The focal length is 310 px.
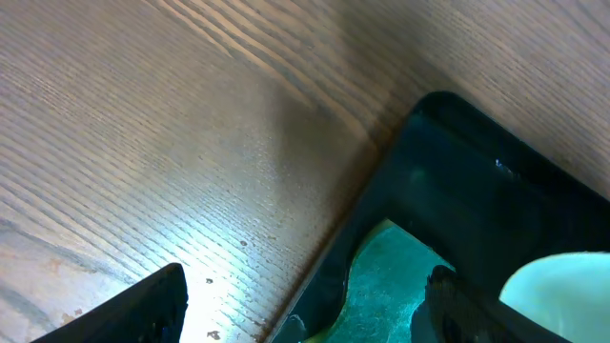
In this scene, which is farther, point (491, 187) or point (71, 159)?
point (491, 187)

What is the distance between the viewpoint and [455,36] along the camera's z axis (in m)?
0.26

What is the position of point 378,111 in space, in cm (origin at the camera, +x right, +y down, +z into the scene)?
(5.9, -4.9, 25.4)

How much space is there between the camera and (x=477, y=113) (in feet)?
0.82

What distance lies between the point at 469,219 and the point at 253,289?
18.7 centimetres

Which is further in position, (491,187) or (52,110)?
(491,187)

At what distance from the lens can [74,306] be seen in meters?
0.23

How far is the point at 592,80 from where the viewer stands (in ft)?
0.91

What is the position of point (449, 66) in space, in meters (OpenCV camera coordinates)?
(0.121, -0.090, 0.262)

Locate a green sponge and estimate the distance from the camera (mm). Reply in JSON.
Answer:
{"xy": [386, 277], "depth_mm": 223}

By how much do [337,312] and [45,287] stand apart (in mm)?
217

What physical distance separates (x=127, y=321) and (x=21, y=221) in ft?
0.76

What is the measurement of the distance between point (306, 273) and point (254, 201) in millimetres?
70

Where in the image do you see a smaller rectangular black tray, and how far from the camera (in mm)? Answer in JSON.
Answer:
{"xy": [496, 201], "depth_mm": 262}

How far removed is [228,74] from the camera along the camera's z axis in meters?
0.24

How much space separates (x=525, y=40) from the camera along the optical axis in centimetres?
27.0

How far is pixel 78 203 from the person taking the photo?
0.23 metres

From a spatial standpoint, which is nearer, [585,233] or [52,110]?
[52,110]

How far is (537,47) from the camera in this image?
0.889 ft
